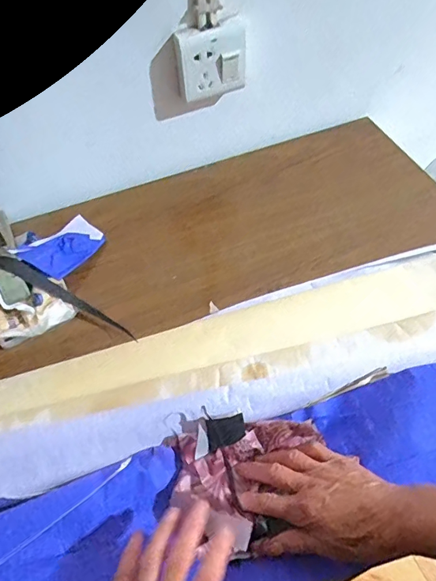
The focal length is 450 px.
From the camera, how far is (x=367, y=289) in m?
0.540

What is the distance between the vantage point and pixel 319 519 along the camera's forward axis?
1.193 feet

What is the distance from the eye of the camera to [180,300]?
562 millimetres

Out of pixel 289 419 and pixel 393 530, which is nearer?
pixel 393 530

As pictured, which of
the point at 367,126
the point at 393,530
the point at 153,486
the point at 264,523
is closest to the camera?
the point at 393,530

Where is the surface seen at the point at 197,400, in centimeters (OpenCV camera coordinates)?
(-2.0, 11.0, 45.1)

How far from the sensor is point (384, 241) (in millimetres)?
615

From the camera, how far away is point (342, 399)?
1.502 ft

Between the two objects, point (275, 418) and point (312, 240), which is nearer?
point (275, 418)

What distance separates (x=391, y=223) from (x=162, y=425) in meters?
0.415

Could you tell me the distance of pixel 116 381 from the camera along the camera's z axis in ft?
1.528

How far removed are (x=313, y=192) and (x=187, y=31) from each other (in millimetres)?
264

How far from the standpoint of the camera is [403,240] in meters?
0.615

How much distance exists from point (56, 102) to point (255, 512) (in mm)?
669

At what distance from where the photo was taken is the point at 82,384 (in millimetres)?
461

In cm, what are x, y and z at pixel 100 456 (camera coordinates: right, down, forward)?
(-11.3, 15.9, 43.5)

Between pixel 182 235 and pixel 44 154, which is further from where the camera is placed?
pixel 44 154

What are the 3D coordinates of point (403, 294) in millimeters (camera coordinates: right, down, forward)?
(221, 4, 538)

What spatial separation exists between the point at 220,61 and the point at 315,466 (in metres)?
0.462

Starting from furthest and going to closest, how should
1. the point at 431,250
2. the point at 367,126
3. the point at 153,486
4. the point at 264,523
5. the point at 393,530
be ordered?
the point at 367,126
the point at 431,250
the point at 153,486
the point at 264,523
the point at 393,530

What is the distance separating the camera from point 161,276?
0.581 meters

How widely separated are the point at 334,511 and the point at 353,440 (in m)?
0.090

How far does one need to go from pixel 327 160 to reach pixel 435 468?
433 millimetres
